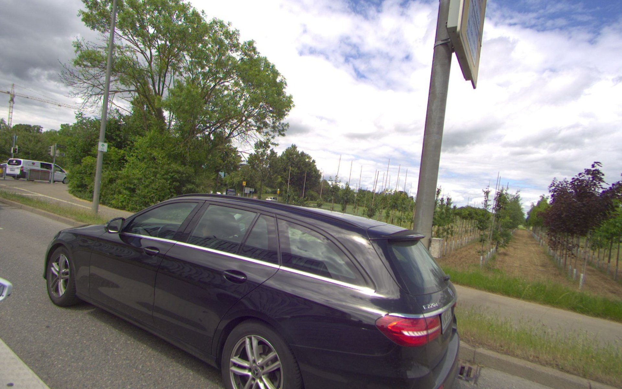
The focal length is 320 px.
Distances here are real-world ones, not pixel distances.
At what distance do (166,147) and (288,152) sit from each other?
138 feet

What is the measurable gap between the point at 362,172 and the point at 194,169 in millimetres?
10808

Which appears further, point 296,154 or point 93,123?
point 296,154

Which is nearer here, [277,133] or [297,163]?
[277,133]

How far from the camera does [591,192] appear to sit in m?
12.5

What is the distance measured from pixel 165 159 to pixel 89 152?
23.8 feet

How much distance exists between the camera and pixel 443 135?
17.4 feet

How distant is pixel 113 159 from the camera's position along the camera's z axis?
1880cm

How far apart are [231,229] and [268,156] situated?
4946 cm

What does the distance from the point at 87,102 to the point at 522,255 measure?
3074 cm

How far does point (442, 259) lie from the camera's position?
2.28m

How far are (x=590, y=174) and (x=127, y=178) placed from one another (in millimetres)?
22165

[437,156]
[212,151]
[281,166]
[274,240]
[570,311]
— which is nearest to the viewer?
[274,240]

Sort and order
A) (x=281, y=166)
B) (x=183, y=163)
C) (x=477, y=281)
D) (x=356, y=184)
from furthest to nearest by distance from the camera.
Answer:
1. (x=281, y=166)
2. (x=356, y=184)
3. (x=183, y=163)
4. (x=477, y=281)

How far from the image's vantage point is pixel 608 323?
27.4 feet

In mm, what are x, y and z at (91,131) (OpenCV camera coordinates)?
(-14993, -4667, 21740)

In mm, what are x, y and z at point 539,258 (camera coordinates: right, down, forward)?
(17856, 4191, 25078)

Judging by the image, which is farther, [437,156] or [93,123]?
[93,123]

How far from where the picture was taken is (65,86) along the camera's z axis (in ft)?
62.3

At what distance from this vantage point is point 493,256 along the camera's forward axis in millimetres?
18888

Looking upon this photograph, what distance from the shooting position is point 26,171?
28.9 meters

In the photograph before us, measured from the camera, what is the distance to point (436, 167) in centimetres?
528

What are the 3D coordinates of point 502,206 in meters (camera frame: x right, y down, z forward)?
(12.04, 0.21, 20.21)
